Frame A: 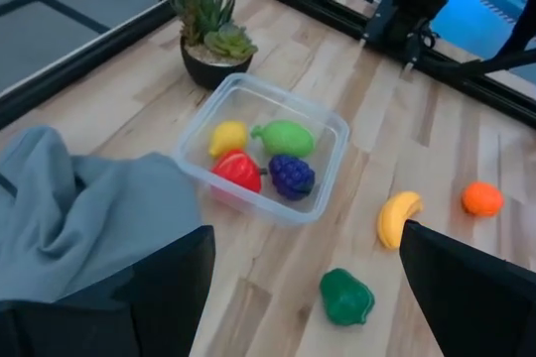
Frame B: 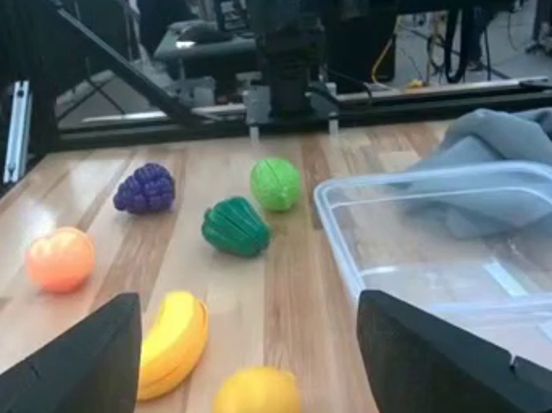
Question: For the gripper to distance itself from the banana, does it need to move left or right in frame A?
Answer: Left.

